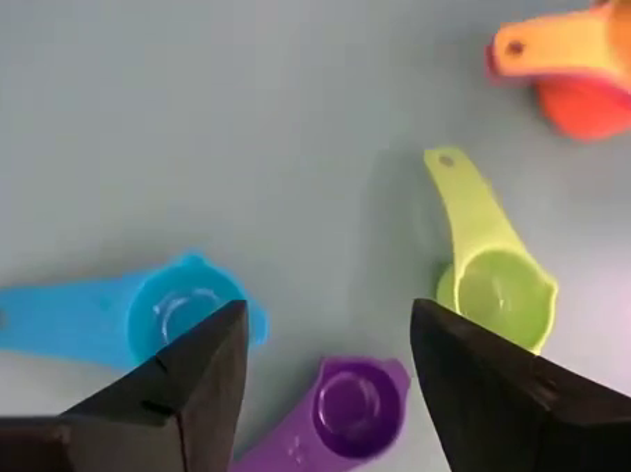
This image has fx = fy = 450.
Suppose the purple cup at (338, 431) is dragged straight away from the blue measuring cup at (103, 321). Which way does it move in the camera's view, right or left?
right
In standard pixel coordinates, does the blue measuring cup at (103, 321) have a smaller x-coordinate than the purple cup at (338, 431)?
yes
